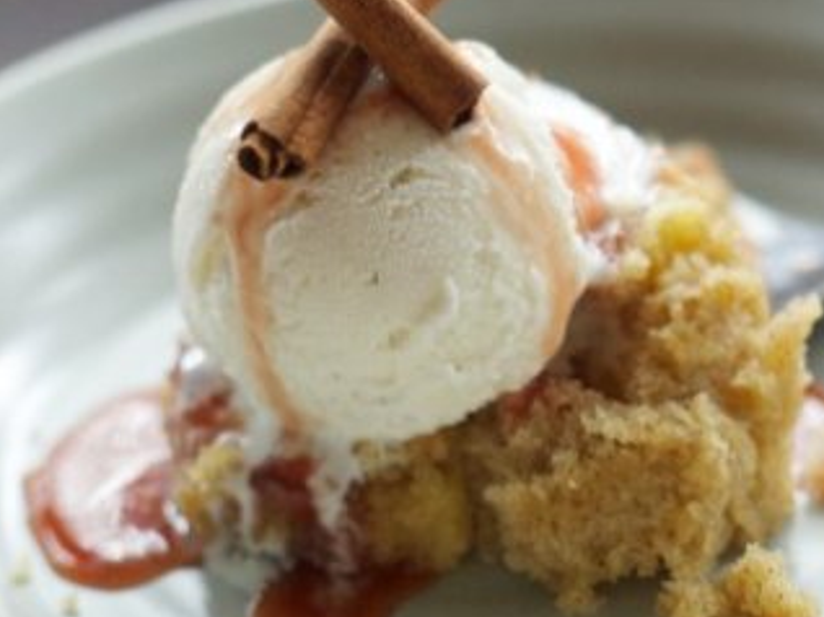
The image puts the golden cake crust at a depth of 514 millimetres.
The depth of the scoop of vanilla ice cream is 508 millimetres.
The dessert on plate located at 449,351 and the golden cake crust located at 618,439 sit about 26 millimetres from each other.
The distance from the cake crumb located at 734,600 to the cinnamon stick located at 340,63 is 91 millimetres.
